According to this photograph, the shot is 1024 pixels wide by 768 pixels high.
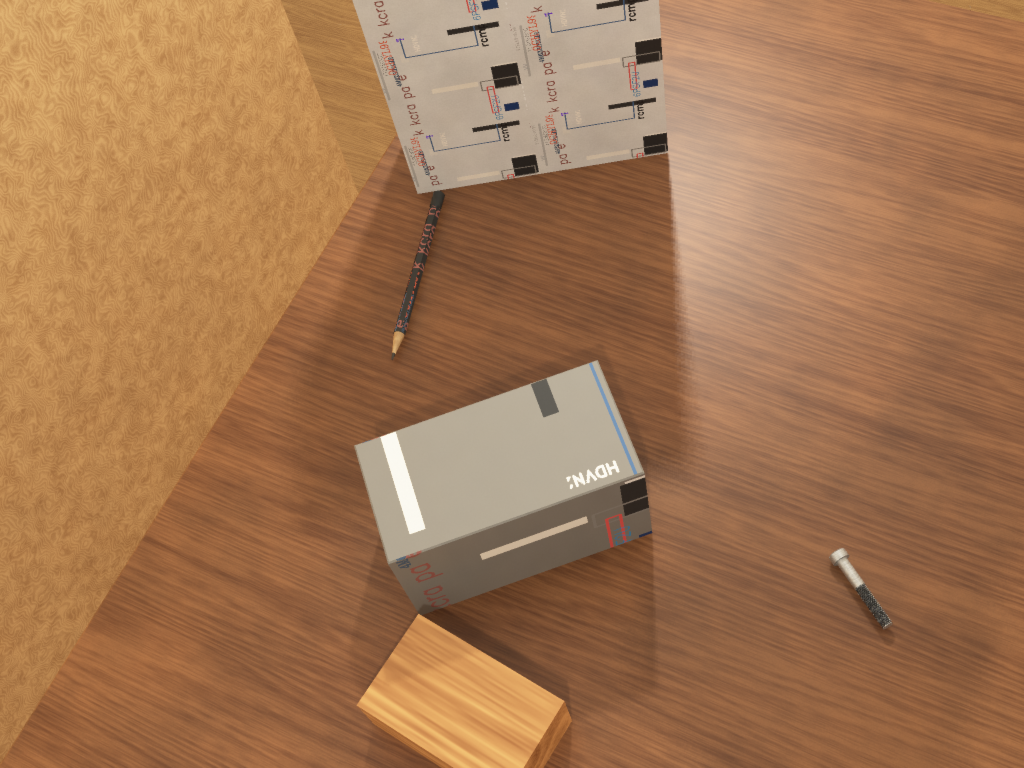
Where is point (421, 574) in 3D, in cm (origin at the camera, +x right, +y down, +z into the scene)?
(-4.4, 9.3, 63.7)

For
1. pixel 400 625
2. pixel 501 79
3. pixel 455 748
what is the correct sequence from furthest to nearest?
pixel 501 79 → pixel 400 625 → pixel 455 748

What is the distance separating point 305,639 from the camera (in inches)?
26.92

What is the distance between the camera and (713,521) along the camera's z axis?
2.241ft

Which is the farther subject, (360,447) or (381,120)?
(381,120)

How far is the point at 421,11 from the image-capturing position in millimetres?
683

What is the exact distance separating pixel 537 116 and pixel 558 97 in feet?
0.062

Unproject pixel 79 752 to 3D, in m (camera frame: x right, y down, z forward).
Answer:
(-0.222, 0.189, 0.672)

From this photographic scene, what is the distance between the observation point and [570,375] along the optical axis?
2.132ft

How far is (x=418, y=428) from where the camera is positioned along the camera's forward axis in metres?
0.648

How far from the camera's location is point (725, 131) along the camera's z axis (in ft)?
2.638

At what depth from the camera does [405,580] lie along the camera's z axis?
63.7cm

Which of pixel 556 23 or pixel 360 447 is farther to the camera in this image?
pixel 556 23

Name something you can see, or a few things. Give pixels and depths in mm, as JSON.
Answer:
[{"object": "block", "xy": [462, 704], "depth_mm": 619}, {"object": "bolt", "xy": [860, 586], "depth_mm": 648}]

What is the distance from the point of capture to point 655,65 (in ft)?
2.407

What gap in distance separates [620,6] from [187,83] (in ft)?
1.725

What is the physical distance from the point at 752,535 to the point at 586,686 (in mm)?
116

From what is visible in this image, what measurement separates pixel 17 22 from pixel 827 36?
548mm
